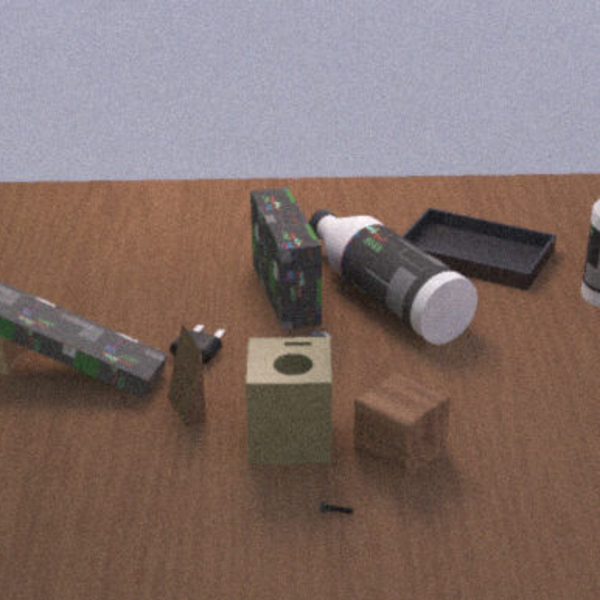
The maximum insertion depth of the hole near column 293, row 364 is 1.7 cm.
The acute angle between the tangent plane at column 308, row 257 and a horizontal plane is 90 degrees.
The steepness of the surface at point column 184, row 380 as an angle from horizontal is 76 degrees.
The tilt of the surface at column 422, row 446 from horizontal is 90 degrees.
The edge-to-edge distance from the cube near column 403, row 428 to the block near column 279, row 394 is 1.9 cm.
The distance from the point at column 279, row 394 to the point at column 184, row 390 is 11.7 cm.
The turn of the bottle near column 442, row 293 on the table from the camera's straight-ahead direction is 32 degrees.
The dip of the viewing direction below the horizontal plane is 30 degrees.
